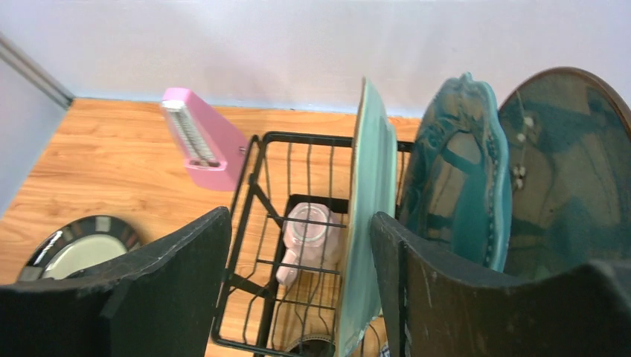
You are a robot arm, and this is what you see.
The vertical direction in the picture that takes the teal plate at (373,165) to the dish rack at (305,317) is down.
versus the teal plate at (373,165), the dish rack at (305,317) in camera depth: farther
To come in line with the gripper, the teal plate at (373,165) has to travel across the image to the left.
